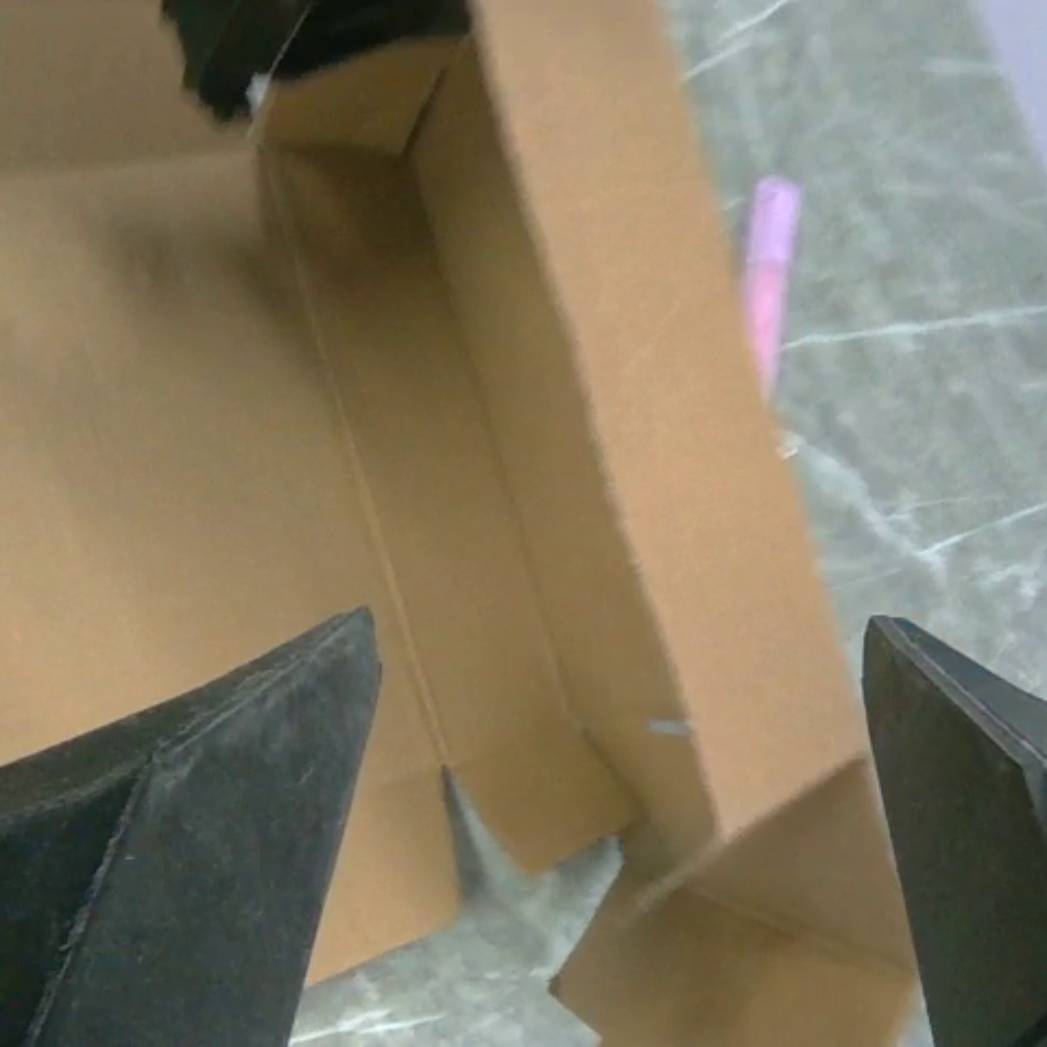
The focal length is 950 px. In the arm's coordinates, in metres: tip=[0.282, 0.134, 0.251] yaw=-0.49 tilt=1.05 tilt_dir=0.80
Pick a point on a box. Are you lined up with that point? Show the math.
Box: pixel (182, 382)
Spot straight below the gripper: (374, 633)
Gap right in the image ≈ -0.073 m
Gap up in the image ≈ 0.092 m
Image right, in the arm's axes = (cos(yaw), sin(yaw)) = (cos(-0.49), sin(-0.49)) = (0.882, -0.471)
Image up, in the arm's axes = (-sin(yaw), cos(yaw)) = (0.471, 0.882)
Move = gap right · image right + gap up · image up = -0.073 · (0.882, -0.471) + 0.092 · (0.471, 0.882) = (-0.021, 0.116) m
Goal = tip + move = (0.282, 0.134) + (-0.021, 0.116) = (0.261, 0.250) m
Distance to move = √((-0.021)² + 0.116²) = 0.118 m
Lined up (within 0.02 m)? 0.118 ≥ 0.02, so no
